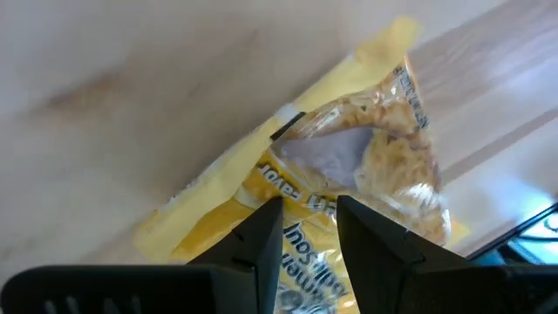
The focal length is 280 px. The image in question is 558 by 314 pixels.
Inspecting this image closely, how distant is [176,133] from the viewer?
0.101 metres

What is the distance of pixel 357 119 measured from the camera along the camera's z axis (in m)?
0.115

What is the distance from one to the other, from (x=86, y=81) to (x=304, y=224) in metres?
0.086

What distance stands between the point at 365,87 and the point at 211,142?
63 mm

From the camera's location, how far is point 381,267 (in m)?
0.068

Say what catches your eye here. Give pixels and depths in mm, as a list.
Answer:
- packet (327,166): 116 mm

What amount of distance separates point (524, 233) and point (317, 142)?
24.5 centimetres

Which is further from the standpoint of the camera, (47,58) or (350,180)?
(350,180)

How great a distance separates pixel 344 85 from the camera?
106 millimetres

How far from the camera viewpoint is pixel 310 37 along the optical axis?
0.097m

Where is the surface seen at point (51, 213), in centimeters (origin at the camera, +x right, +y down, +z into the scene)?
(-8.4, 2.0, 10.3)

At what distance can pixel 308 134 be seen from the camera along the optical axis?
0.370ft

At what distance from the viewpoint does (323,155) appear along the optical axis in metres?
0.116

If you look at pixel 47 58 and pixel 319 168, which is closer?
pixel 47 58

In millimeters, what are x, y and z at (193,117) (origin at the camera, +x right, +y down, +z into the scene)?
(-31, -15, 99)

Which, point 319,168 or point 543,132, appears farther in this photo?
point 543,132

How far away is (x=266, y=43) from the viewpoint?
0.093 meters

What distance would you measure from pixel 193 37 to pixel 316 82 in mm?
45
